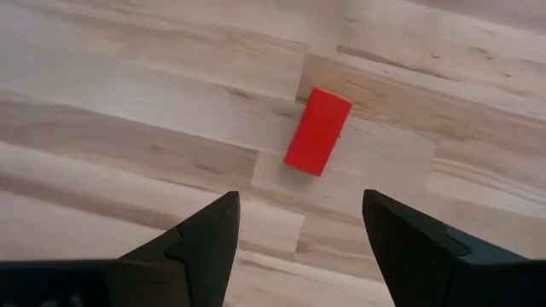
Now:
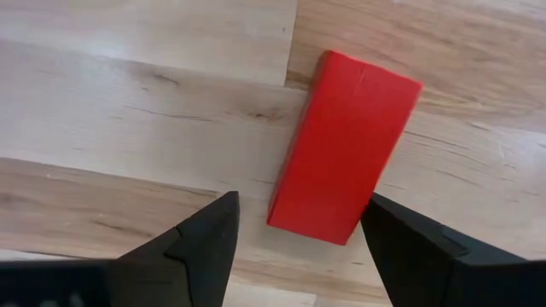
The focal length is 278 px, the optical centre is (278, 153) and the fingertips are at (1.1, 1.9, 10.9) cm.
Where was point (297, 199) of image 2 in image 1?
[298, 152]
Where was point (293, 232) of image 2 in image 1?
[296, 168]
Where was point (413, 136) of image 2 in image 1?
[354, 128]
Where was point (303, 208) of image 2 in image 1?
[300, 157]
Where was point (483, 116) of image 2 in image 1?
[384, 121]
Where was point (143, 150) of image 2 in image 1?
[228, 127]
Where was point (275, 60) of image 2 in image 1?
[291, 89]
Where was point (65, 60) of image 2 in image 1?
[195, 83]
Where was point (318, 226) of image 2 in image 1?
[307, 167]
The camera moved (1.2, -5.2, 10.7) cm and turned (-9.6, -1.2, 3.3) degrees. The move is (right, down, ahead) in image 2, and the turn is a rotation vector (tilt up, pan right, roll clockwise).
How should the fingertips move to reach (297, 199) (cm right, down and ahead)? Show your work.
Same point in image 1: (298, 152)
Lens distortion: small
With the camera's turn undone = (298, 152) rotated by (9.6, 1.2, -3.3) degrees = (303, 104)
Shift in y = 104 - 199 = -95 px
Pixels from centre = 104 - 153 = -49 px
Depth = (focal length * move down - pixels from centre * move ahead) / shift = (278 * (-5.2) - (-49) * 10.7) / (-95) = (-1445.6 - (-524.3)) / (-95) = -921.3 / (-95) = 9.7 cm
Right of the camera = (x - centre x) * depth / focal length = (297 - 278) * 9.7 / 278 = 0.7 cm
Down from the camera = (y - centre y) * depth / focal length = (199 - 153) * 9.7 / 278 = 1.6 cm
From the fingertips = (right, down, depth) - fingertips = (0.7, 1.6, 9.7) - (1.1, 1.9, 10.9) = (-0.4, -0.3, -1.2) cm
Would the fingertips close on that exact spot? yes
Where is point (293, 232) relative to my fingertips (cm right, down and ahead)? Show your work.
Same point in image 1: (296, 168)
Lens distortion: small
With the camera's turn undone = (296, 168) rotated by (9.6, 1.2, -3.3) degrees = (301, 120)
Shift in y = 120 - 232 = -112 px
Pixels from centre = 120 - 153 = -33 px
Depth = (focal length * move down - pixels from centre * move ahead) / shift = (278 * (-5.2) - (-33) * 10.7) / (-112) = (-1445.6 - (-353.1)) / (-112) = -1092.5 / (-112) = 9.8 cm
Right of the camera = (x - centre x) * depth / focal length = (293 - 278) * 9.8 / 278 = 0.5 cm
Down from the camera = (y - centre y) * depth / focal length = (232 - 153) * 9.8 / 278 = 2.8 cm
From the fingertips = (right, down, depth) - fingertips = (0.5, 2.8, 9.8) - (1.1, 1.9, 10.9) = (-0.6, 0.9, -1.1) cm
Would the fingertips close on that exact spot? yes
